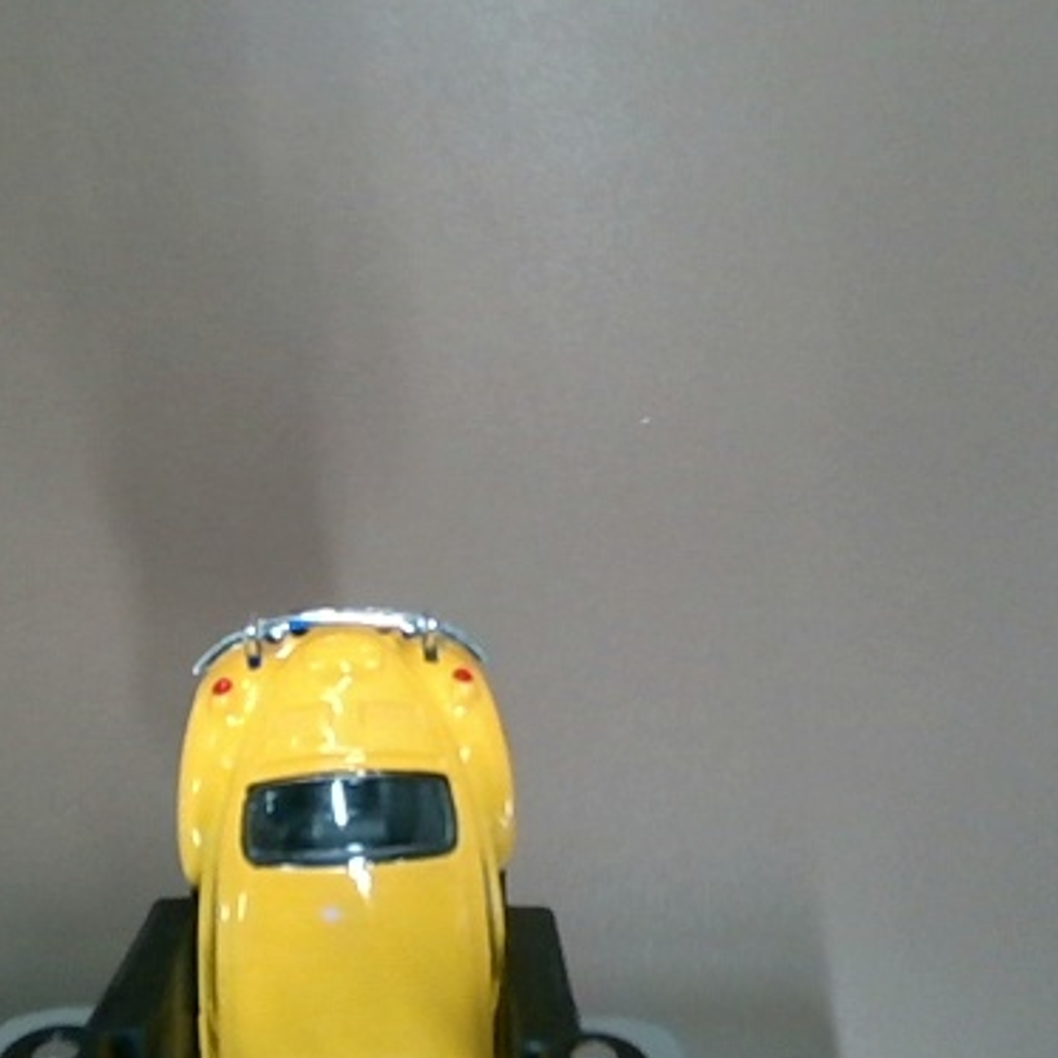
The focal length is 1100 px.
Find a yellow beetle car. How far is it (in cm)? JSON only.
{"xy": [347, 778], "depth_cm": 14.0}
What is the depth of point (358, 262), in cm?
26.5
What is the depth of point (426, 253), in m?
0.265
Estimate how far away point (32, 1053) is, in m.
0.115
